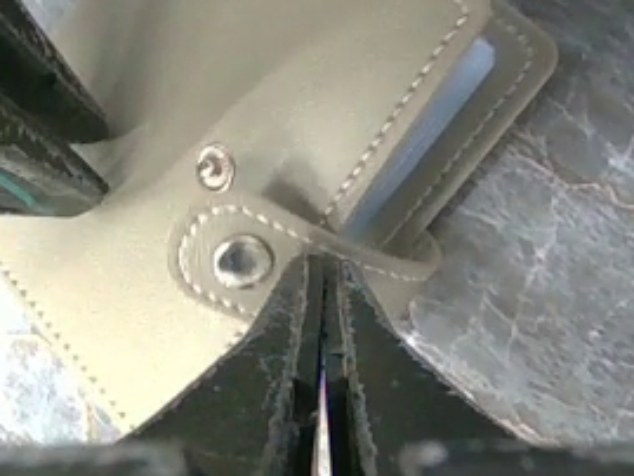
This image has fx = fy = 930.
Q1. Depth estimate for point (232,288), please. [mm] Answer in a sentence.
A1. It's about 153 mm away.

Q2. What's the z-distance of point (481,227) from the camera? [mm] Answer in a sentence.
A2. The camera is 173 mm from point (481,227).

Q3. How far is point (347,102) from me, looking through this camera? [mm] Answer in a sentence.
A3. It's 149 mm away.

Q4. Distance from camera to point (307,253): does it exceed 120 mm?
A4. Yes.

